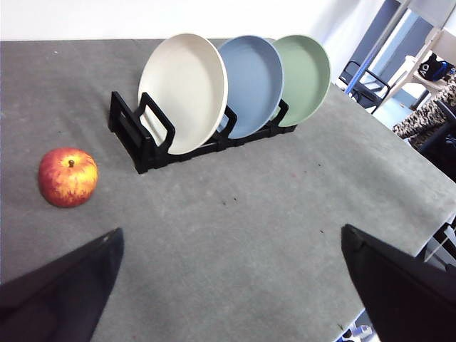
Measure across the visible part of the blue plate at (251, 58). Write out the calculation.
Real size ≈ 18.6 cm
Edge pixels: (248, 35), (258, 128)
Size in pixels = √((258 - 248)² + (128 - 35)²) = 94 px
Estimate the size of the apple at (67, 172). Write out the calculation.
Real size ≈ 7.9 cm
Edge pixels: (67, 147), (67, 206)
Size in pixels = 206 - 147 = 59 px
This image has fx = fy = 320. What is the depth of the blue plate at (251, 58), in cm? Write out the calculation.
Depth = focal length × real size / size in pixels = 320 × 18.6 / 94 = 63.3 cm
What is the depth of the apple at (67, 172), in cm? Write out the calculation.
Depth = focal length × real size / size in pixels = 320 × 7.9 / 59 = 42.8 cm
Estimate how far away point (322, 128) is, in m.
0.827
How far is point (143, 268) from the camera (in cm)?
42.1
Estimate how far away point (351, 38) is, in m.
1.442
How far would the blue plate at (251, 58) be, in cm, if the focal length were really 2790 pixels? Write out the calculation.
Depth = focal length × real size / size in pixels = 2790 × 18.6 / 94 = 552.1 cm
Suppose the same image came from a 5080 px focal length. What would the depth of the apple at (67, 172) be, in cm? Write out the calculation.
Depth = focal length × real size / size in pixels = 5080 × 7.9 / 59 = 680.2 cm
